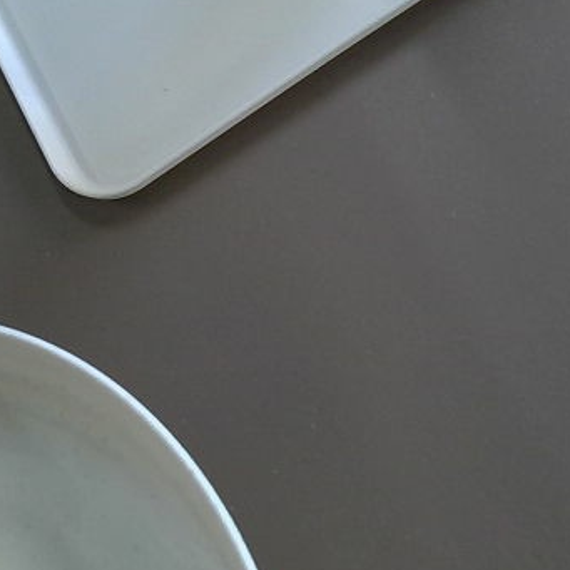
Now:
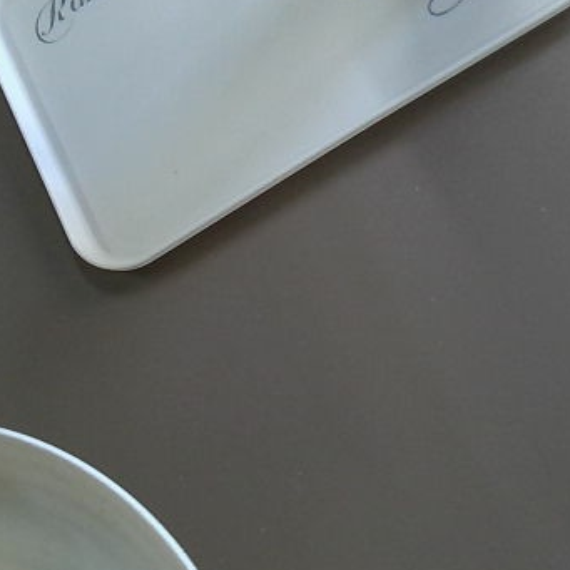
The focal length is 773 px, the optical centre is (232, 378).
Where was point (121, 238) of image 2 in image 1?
[107, 163]
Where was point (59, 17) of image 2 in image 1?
out of view
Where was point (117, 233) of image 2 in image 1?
[103, 158]
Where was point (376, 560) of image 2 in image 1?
[398, 497]
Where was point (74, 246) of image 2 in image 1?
[56, 174]
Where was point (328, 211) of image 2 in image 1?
[333, 124]
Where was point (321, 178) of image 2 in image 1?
[325, 88]
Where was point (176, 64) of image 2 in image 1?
out of view
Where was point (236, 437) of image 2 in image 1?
[241, 372]
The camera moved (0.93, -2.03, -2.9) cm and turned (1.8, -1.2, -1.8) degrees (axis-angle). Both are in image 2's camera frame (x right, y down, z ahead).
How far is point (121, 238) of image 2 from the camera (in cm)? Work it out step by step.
Same point in image 1: (107, 163)
Lens distortion: small
With the camera's turn undone = (107, 163) rotated by (-1.8, 1.2, 1.8) degrees = (131, 186)
Parallax in y = 186 - 238 = -52 px
Pixels from centre = 186 - 378 = -192 px
Depth = (focal length × move down - pixels from centre × move ahead) / parallax = (773 × (-2.03) - (-192) × (-2.9)) / (-52) = (-1569.19 - 556.8) / (-52) = -2125.99 / (-52) = 40.9 cm
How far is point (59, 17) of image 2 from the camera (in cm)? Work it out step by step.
Same point in image 1: out of view, so can't triangulate
Depth ≈ 45.0 cm
